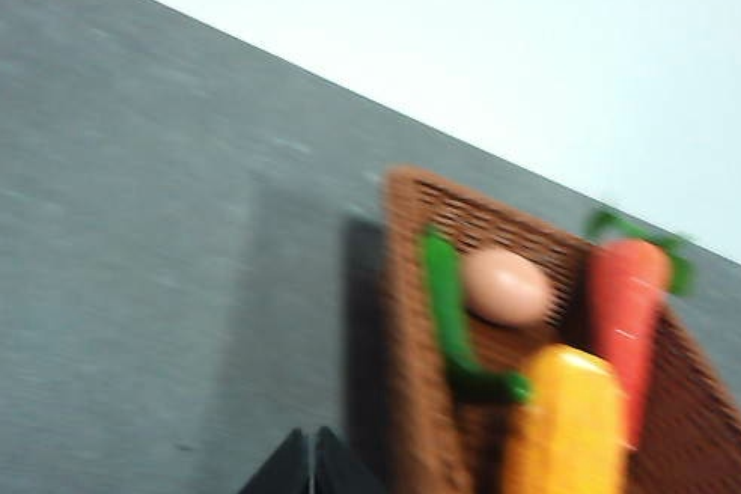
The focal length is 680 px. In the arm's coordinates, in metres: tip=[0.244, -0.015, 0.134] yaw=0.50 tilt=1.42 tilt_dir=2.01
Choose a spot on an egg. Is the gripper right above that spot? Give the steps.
Egg: at (508, 286)
Going straight down, the gripper lands: below the image
Offset right in the image ~ 0.146 m
Offset up in the image ~ 0.249 m
Image right, in the arm's axes = (cos(yaw), sin(yaw)) = (cos(0.50), sin(0.50)) = (0.878, 0.479)
Image up, in the arm's axes = (-sin(yaw), cos(yaw)) = (-0.479, 0.878)
Move = offset right * image right + offset up * image up = 0.146 * (0.878, 0.479) + 0.249 * (-0.479, 0.878) = (0.009, 0.289) m
Target = tip + move = (0.244, -0.015) + (0.009, 0.289) = (0.253, 0.274) m
Distance to move = sqrt(0.009**2 + 0.289**2) = 0.289 m
Lined up (within 0.02 m)? 0.289 >= 0.02, so no
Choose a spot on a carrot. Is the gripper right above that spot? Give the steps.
Carrot: at (628, 318)
Going straight down, the gripper lands: below the image
Offset right in the image ~ 0.213 m
Offset up in the image ~ 0.235 m
Image right, in the arm's axes = (cos(yaw), sin(yaw)) = (cos(0.50), sin(0.50)) = (0.878, 0.479)
Image up, in the arm's axes = (-sin(yaw), cos(yaw)) = (-0.479, 0.878)
Move = offset right * image right + offset up * image up = 0.213 * (0.878, 0.479) + 0.235 * (-0.479, 0.878) = (0.074, 0.308) m
Target = tip + move = (0.244, -0.015) + (0.074, 0.308) = (0.318, 0.293) m
Distance to move = sqrt(0.074**2 + 0.308**2) = 0.317 m
Lined up (within 0.02 m)? 0.317 >= 0.02, so no
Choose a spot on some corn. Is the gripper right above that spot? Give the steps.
Corn: at (565, 464)
Going straight down, the gripper lands: below the image
Offset right in the image ~ 0.130 m
Offset up in the image ~ 0.102 m
Image right, in the arm's axes = (cos(yaw), sin(yaw)) = (cos(0.50), sin(0.50)) = (0.878, 0.479)
Image up, in the arm's axes = (-sin(yaw), cos(yaw)) = (-0.479, 0.878)
Move = offset right * image right + offset up * image up = 0.130 * (0.878, 0.479) + 0.102 * (-0.479, 0.878) = (0.065, 0.152) m
Target = tip + move = (0.244, -0.015) + (0.065, 0.152) = (0.309, 0.137) m
Distance to move = sqrt(0.065**2 + 0.152**2) = 0.165 m
Lined up (within 0.02 m)? 0.165 >= 0.02, so no
